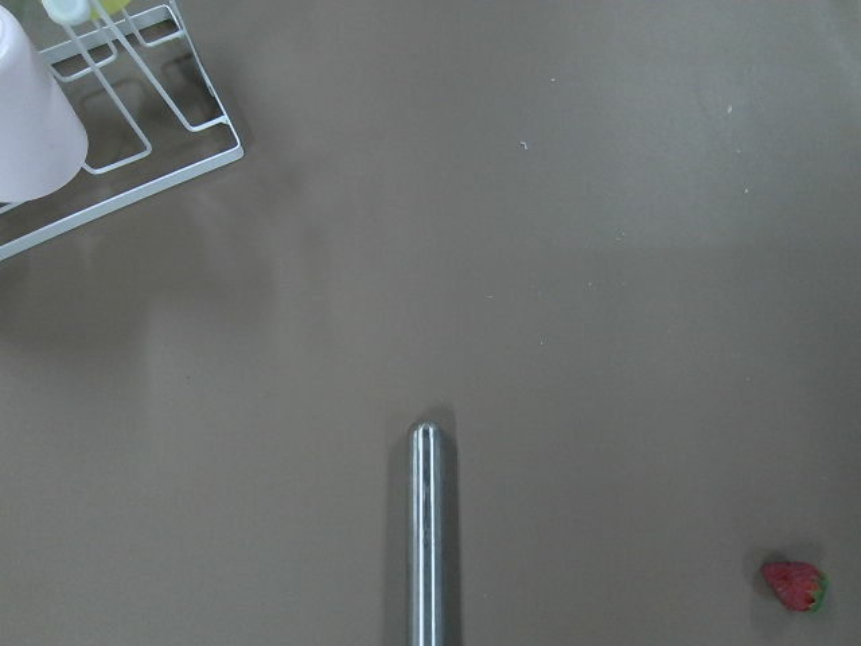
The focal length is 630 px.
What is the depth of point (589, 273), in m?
0.46
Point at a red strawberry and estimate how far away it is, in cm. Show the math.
Location: (799, 584)
Opposite edges: (793, 561), (793, 610)
Apparent size = 610 - 561 = 49 px
Real size ~ 3.0 cm
Distance = focal length * real size / apparent size = 630 * 3.0 / 49 = 38.6 cm
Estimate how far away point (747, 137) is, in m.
0.50
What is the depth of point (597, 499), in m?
0.42
